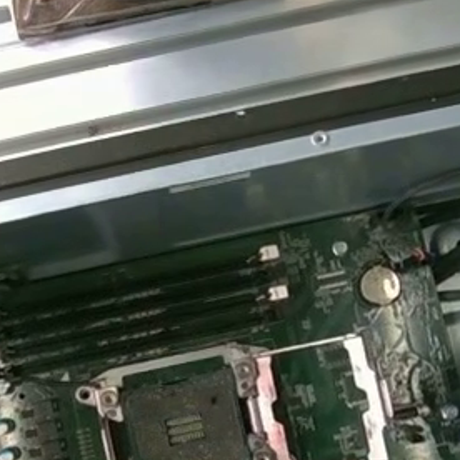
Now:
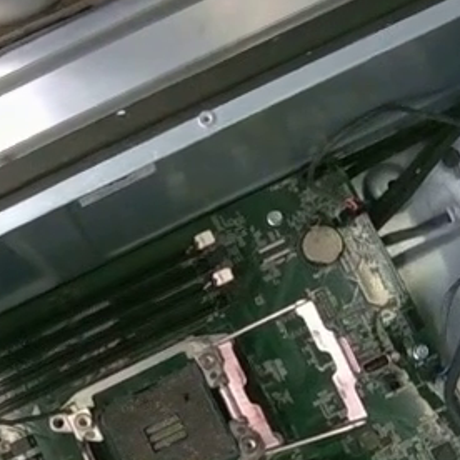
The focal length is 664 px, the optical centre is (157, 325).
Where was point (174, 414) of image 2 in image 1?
[197, 413]
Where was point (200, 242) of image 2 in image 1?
[264, 254]
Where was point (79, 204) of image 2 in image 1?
[169, 191]
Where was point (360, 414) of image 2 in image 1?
[382, 457]
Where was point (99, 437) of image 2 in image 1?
[120, 417]
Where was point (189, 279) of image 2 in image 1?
[244, 287]
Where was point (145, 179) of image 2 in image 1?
[234, 182]
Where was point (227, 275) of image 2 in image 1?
[282, 293]
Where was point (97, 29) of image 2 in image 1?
[211, 25]
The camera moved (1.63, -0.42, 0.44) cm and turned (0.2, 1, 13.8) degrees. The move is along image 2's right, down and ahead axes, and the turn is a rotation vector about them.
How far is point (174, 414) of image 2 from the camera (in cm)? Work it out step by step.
Same point in image 1: (197, 413)
Lens distortion: small
Corrected for the turn = (197, 413) rotated by (-0.2, -1, -13.8) degrees = (206, 405)
Shift in x = 206 - 174 = 32 px
Pixels from centre = 206 - 157 = 49 px
Depth = (focal length * move right - pixels from centre * move ahead) / shift = (664 * 1.63 - 49 * 0.44) / 32 = (1082.32 - 21.56) / 32 = 1060.76 / 32 = 33.1 cm
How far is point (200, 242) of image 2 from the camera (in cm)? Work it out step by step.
Same point in image 1: (264, 254)
Lens distortion: small
Corrected for the turn = (264, 254) rotated by (-0.2, -1, -13.8) degrees = (233, 234)
Shift in x = 233 - 200 = 33 px
Pixels from centre = 233 - 157 = 76 px
Depth = (focal length * move right - pixels from centre * move ahead) / shift = (664 * 1.63 - 76 * 0.44) / 33 = (1082.32 - 33.44) / 33 = 1048.88 / 33 = 31.8 cm
